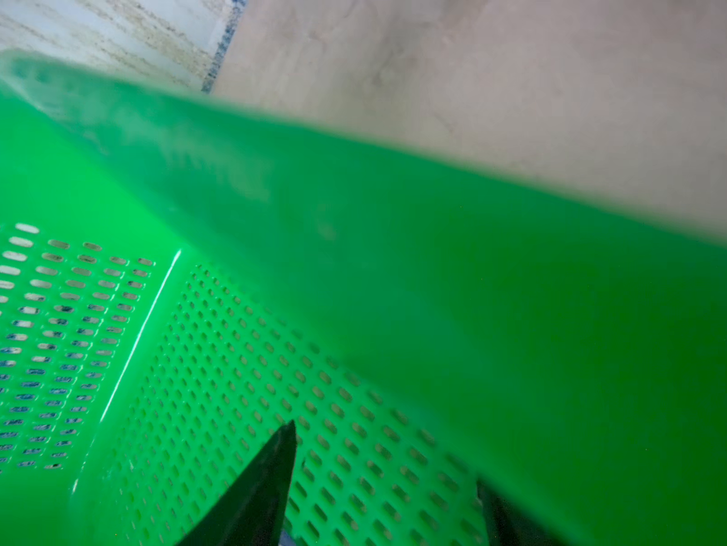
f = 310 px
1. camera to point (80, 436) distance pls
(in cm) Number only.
21.2
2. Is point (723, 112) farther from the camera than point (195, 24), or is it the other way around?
point (195, 24)
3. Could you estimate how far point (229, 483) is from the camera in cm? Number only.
16.0
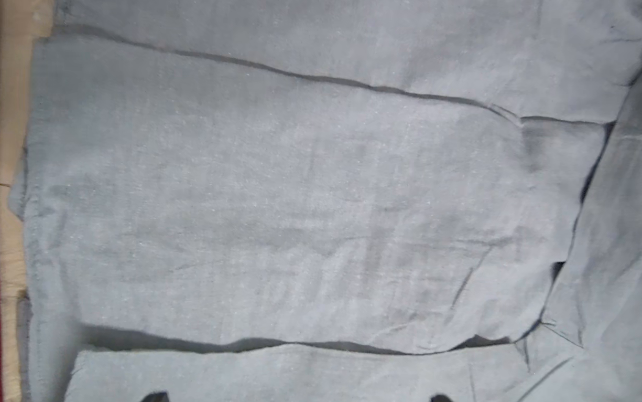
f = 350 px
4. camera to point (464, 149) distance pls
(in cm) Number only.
25.2
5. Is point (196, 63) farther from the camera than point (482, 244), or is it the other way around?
point (482, 244)
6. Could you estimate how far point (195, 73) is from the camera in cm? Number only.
19.6
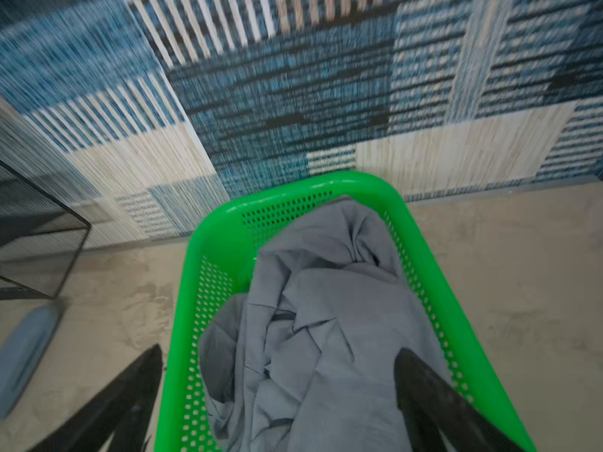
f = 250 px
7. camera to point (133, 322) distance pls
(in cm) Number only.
37.7
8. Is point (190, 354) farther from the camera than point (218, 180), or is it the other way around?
point (218, 180)
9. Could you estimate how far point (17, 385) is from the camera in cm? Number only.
33.3
